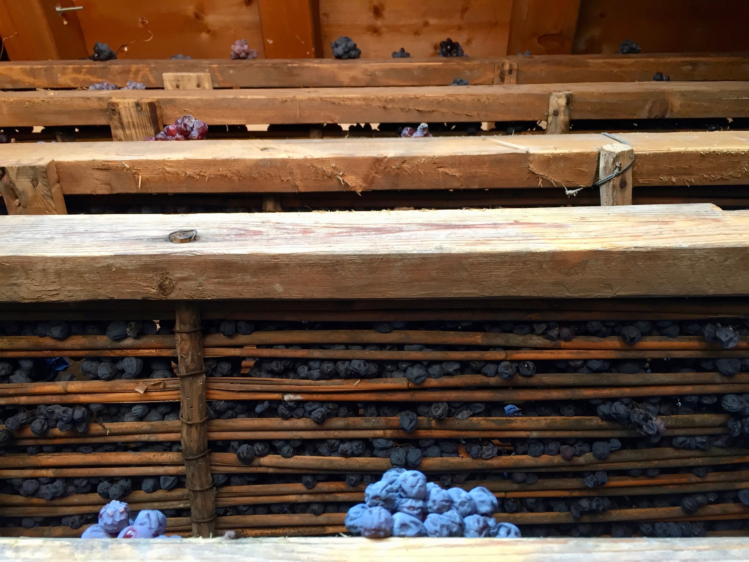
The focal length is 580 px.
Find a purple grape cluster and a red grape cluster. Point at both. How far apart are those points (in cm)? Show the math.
Purple grape cluster: pixel (424, 510), depth ≈ 29.8 cm
Red grape cluster: pixel (183, 130), depth ≈ 59.7 cm
Offset in the image plane ≈ 35.3 cm
Depth offset = 59.7 - 29.8 = 29.9 cm
Straight-line distance = √(offset in the image plane² + depth offset²) = √(35.3² + 29.9²) = 46.3 cm
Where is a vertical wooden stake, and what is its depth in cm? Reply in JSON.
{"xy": [195, 419], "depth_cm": 39.7}
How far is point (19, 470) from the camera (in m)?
0.419
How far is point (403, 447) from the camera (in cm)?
41.2
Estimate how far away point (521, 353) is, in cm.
39.7
